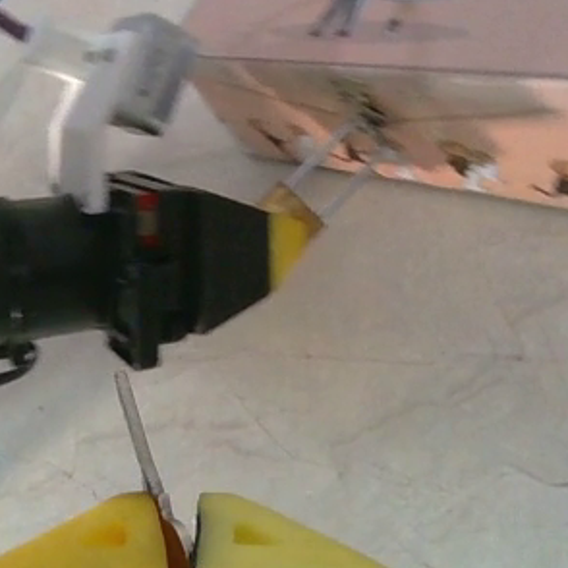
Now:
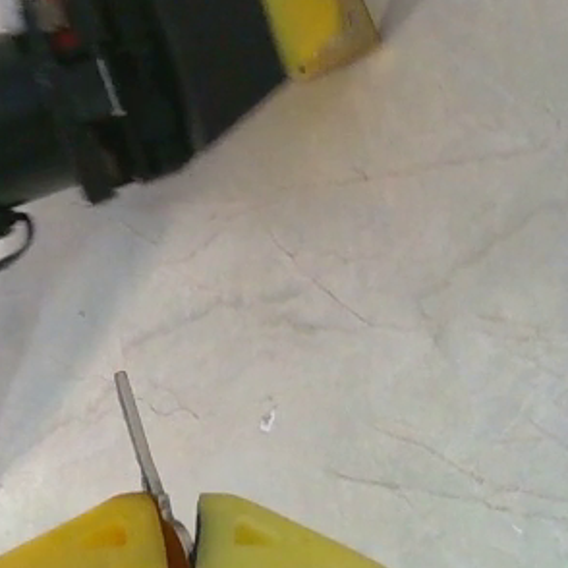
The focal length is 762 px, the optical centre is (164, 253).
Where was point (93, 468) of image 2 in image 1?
[24, 538]
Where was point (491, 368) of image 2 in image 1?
[375, 500]
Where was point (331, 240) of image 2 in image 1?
[274, 394]
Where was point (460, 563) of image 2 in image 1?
out of view
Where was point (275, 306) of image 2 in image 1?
[220, 432]
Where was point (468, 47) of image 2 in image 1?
[394, 289]
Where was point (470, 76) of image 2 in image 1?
[392, 307]
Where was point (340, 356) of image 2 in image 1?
[267, 477]
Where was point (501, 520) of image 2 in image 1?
out of view
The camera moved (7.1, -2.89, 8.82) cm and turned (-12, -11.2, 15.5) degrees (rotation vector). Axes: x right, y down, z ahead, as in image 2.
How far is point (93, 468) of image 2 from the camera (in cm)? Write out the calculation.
Match in image 1: (24, 538)
Lens distortion: small
Corrected for the turn = (24, 538) rotated by (12, 11.2, -15.5) degrees = (232, 372)
Shift in x = 232 - 93 = 139 px
Pixels from centre = 232 - 164 = 68 px
Depth = (focal length × move right - pixels from centre × move ahead) / shift = (762 × 7.1 - 68 × 8.82) / 139 = (5410.2 - 599.76) / 139 = 4810.44 / 139 = 34.6 cm
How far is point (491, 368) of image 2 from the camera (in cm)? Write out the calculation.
Match in image 1: (375, 500)
Lens distortion: small
Corrected for the turn = (375, 500) rotated by (12, 11.2, -15.5) degrees = (575, 259)
Shift in y = 259 - 368 = -109 px
Pixels from centre = 259 - 253 = 6 px
Depth = (focal length × move down - pixels from centre × move ahead) / shift = (762 × (-2.89) - 6 × 8.82) / (-109) = (-2202.18 - 52.92) / (-109) = -2255.1 / (-109) = 20.7 cm
